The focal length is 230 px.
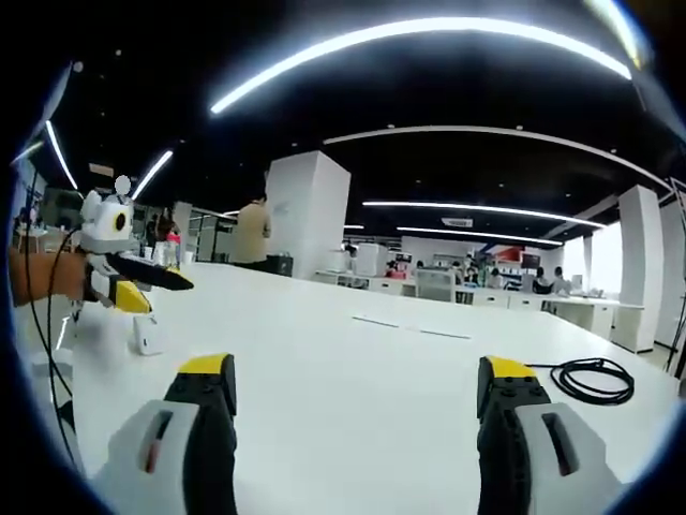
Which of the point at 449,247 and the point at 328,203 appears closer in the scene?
the point at 328,203

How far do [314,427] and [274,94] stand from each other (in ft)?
9.751

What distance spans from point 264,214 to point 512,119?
3217 mm

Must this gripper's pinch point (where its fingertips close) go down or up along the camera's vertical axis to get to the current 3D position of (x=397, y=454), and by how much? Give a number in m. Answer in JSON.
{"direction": "down", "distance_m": 0.082}

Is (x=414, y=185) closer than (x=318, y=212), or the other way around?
(x=318, y=212)

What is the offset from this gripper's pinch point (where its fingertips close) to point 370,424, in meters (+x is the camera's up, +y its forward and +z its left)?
(-0.082, 0.027, -0.001)

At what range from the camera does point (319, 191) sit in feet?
10.774

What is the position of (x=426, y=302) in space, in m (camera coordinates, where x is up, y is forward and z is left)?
(-0.176, 0.946, -0.306)

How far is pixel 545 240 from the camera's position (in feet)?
14.473

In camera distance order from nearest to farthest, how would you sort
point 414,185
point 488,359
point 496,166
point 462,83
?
point 488,359 → point 462,83 → point 496,166 → point 414,185

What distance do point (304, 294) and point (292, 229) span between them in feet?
8.316

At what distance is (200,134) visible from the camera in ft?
8.456

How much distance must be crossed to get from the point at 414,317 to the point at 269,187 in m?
3.539

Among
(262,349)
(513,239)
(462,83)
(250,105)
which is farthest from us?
(513,239)

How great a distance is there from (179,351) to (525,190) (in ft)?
15.554

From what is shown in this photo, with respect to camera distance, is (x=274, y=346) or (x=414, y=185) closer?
(x=274, y=346)

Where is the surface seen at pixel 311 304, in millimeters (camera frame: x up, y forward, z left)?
(-127, 661, 133)

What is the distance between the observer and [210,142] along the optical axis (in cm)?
283.0

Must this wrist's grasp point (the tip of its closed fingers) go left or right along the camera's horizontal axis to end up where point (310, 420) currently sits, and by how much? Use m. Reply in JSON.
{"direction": "left", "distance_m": 0.049}

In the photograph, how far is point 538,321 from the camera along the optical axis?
57.0 cm

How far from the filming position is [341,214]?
3.817m

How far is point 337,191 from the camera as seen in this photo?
3649mm

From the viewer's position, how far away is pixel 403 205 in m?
4.902

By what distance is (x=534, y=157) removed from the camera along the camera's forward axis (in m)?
2.258

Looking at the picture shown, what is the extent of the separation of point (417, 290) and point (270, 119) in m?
2.855

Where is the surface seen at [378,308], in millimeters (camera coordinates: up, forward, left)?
(-149, 711, -73)

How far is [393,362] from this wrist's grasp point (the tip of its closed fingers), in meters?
0.198
